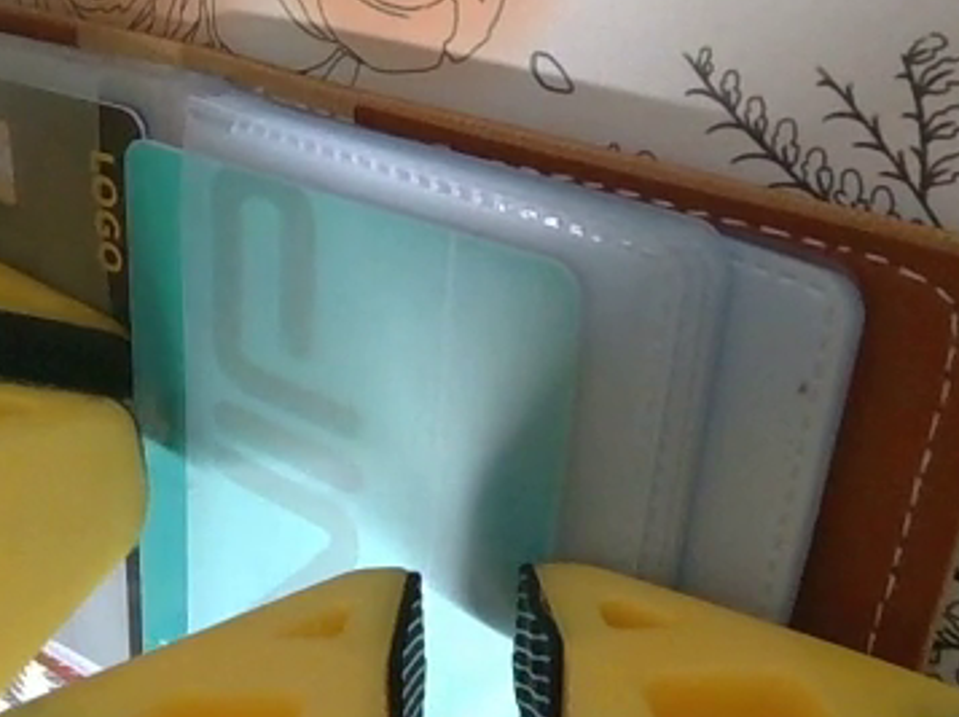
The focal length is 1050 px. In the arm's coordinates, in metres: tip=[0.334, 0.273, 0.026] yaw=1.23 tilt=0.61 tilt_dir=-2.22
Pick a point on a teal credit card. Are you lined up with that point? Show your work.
Teal credit card: at (358, 369)
Going straight down, the gripper lands at: (499, 592)
Gap right in the picture ≈ -0.015 m
Gap up in the picture ≈ 0.018 m
Picture right, in the arm's axes = (cos(yaw), sin(yaw)) = (cos(1.23), sin(1.23)) = (0.334, 0.942)
Picture up, in the arm's axes = (-sin(yaw), cos(yaw)) = (-0.942, 0.334)
Move = gap right × picture right + gap up × picture up = -0.015 × (0.334, 0.942) + 0.018 × (-0.942, 0.334) = (-0.022, -0.008) m
Goal = tip + move = (0.334, 0.273) + (-0.022, -0.008) = (0.312, 0.265) m
Distance to move = √((-0.022)² + (-0.008)²) = 0.023 m
Lined up (within 0.02 m)? 0.023 ≥ 0.02, so no
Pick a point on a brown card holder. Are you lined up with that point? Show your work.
Brown card holder: at (936, 294)
Going straight down, the gripper lands at: (499, 592)
Gap right in the picture ≈ 0.033 m
Gap up in the picture ≈ 0.032 m
Picture right, in the arm's axes = (cos(yaw), sin(yaw)) = (cos(1.23), sin(1.23)) = (0.334, 0.942)
Picture up, in the arm's axes = (-sin(yaw), cos(yaw)) = (-0.942, 0.334)
Move = gap right × picture right + gap up × picture up = 0.033 × (0.334, 0.942) + 0.032 × (-0.942, 0.334) = (-0.019, 0.042) m
Goal = tip + move = (0.334, 0.273) + (-0.019, 0.042) = (0.315, 0.315) m
Distance to move = √((-0.019)² + 0.042²) = 0.046 m
Lined up (within 0.02 m)? 0.046 ≥ 0.02, so no
